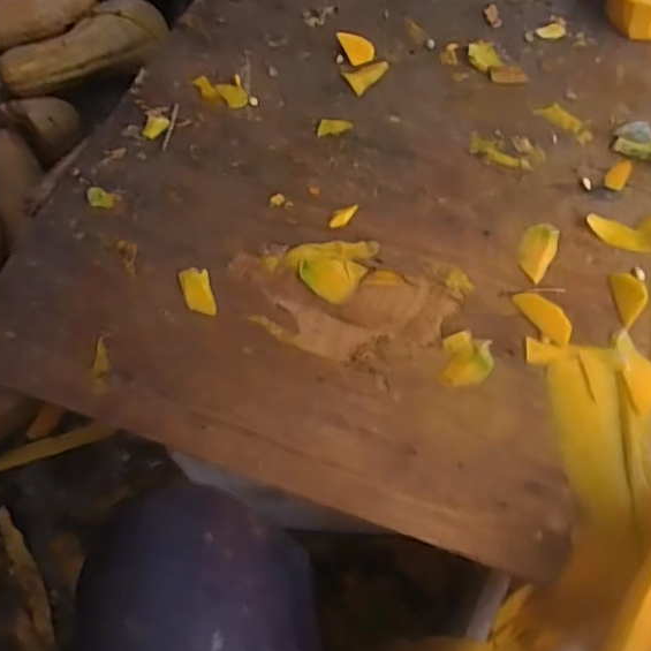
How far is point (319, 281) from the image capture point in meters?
0.519

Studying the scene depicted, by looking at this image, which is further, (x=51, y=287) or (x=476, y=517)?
(x=51, y=287)

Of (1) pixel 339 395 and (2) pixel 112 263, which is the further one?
(2) pixel 112 263

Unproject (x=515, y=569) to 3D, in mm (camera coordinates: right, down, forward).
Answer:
(123, 158, 412)

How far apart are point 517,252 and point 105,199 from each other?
1.168 feet

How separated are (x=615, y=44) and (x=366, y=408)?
45.8cm

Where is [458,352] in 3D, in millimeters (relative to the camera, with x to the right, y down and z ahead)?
(100, 20, 484)

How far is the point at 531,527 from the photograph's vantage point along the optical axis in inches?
16.65

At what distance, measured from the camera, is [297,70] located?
0.651m

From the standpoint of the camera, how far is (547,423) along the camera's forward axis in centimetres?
45.4

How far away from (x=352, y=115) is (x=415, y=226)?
14.5 cm

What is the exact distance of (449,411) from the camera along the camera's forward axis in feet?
1.524

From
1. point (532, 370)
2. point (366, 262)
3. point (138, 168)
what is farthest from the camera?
point (138, 168)

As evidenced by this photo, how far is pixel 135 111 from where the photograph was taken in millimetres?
624

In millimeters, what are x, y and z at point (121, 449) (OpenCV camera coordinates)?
(-268, 164, 847)

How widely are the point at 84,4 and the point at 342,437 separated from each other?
3.355ft

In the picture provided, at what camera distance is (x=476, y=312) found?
0.498 meters

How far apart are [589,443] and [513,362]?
7.7 cm

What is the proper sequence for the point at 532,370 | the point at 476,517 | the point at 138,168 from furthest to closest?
the point at 138,168 > the point at 532,370 > the point at 476,517

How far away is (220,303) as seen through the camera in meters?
0.515

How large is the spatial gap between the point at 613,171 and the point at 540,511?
30.9cm

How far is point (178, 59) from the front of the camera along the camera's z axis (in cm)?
66.1
